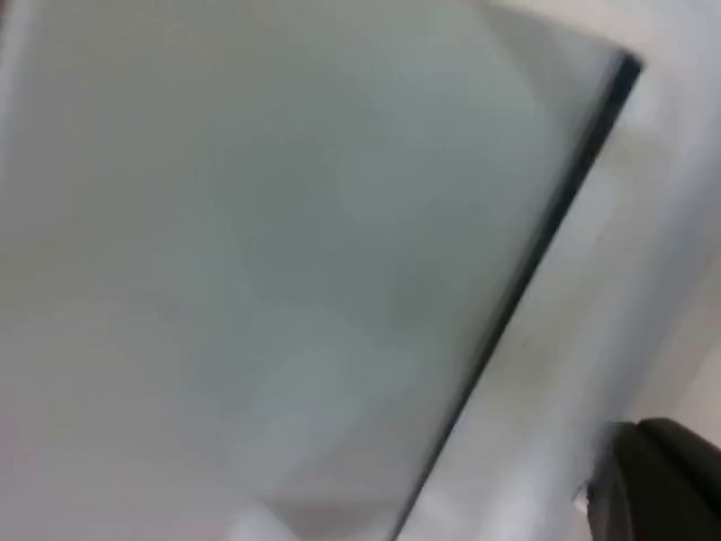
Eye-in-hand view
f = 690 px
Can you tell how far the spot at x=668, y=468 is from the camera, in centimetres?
9.9 cm

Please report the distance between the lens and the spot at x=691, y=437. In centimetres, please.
10.9 cm

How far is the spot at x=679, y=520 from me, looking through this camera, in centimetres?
8.6 cm

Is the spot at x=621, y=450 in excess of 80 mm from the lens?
yes

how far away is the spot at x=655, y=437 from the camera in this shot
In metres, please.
0.109 m

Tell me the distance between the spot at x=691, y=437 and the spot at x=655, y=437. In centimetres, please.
0.6 cm

